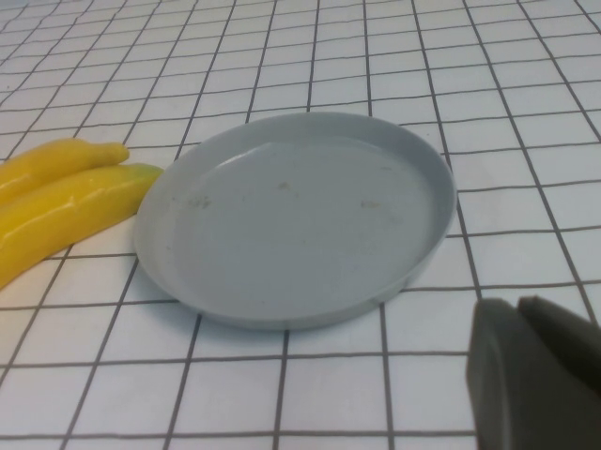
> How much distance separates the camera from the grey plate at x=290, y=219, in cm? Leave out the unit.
34
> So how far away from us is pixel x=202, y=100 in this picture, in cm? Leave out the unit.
46
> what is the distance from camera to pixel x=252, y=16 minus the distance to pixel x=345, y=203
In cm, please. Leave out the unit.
23
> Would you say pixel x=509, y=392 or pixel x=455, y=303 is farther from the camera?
pixel x=455, y=303
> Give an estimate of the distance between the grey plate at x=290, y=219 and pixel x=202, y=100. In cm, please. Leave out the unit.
18
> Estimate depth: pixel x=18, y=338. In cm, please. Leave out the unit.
30
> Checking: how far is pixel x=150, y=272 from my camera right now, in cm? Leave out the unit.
31
